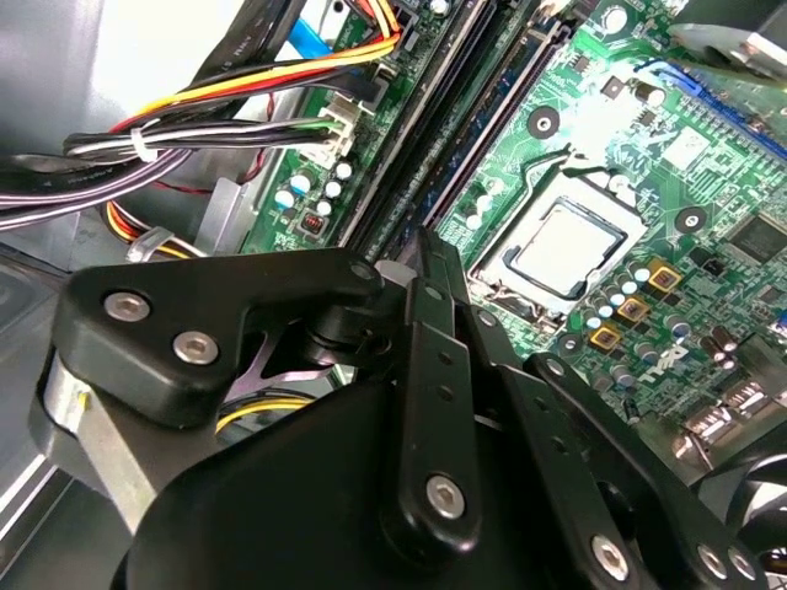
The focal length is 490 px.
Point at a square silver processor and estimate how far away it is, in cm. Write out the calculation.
Location: (572, 232)
Opposite edges: (509, 309), (606, 189)
Apparent size = √((606 − 509)² + (309 − 189)²) = 154 px
True size ≈ 6.5 cm
Depth = focal length × true size / apparent size = 490 × 6.5 / 154 = 20.7 cm
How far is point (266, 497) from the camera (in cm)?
6.1
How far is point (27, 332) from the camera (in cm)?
15.4
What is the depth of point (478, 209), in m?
0.202
